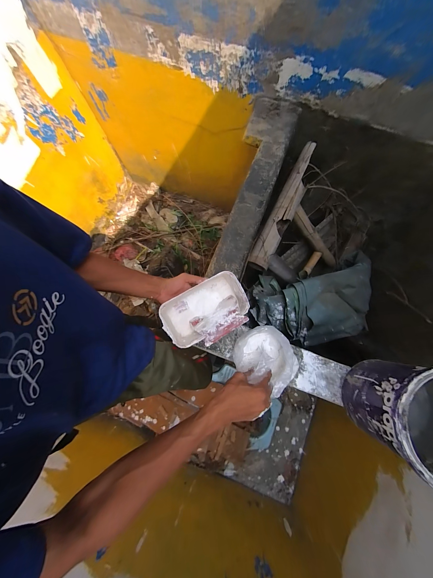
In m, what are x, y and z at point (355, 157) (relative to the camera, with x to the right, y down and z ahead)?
(0.513, -0.487, 0.796)

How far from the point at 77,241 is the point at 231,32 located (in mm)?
750

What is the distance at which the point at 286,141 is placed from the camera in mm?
710

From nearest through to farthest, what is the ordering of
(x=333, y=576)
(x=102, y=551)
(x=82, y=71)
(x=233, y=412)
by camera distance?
1. (x=233, y=412)
2. (x=102, y=551)
3. (x=333, y=576)
4. (x=82, y=71)

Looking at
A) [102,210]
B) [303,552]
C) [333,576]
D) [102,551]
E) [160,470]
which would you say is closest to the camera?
[160,470]

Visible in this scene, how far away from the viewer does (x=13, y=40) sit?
0.73 m

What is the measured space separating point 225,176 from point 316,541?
1.72 metres

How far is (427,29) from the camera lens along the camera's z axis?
48.1cm

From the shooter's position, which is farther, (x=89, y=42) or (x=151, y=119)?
(x=151, y=119)

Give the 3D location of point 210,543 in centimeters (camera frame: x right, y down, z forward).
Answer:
(-2.2, 90.0, 76.1)

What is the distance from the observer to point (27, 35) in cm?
76.5

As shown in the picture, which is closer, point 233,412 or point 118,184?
point 233,412

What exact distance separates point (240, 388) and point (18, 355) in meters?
0.33

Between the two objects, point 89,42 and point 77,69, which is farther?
point 77,69

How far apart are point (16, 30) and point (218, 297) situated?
1.15 metres

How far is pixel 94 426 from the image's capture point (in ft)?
3.48

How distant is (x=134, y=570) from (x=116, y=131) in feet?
5.81

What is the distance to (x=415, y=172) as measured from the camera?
770 millimetres

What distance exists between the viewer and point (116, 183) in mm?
1437

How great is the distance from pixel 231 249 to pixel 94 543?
58.5cm

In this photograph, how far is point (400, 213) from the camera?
958 millimetres

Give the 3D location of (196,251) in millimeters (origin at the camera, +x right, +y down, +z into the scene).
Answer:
(-133, -249, 1427)

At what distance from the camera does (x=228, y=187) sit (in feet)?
4.23
